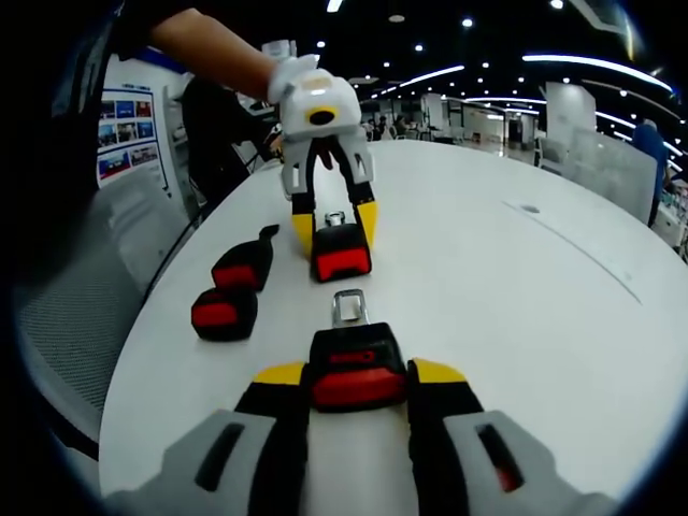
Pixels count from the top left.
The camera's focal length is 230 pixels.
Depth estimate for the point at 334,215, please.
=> Approximately 31.0 cm.
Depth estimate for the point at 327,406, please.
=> Approximately 9.8 cm.
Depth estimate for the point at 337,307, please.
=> Approximately 16.3 cm.
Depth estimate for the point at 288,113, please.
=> Approximately 15.1 cm.
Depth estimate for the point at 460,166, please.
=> Approximately 59.8 cm.
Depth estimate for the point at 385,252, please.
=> Approximately 23.2 cm.
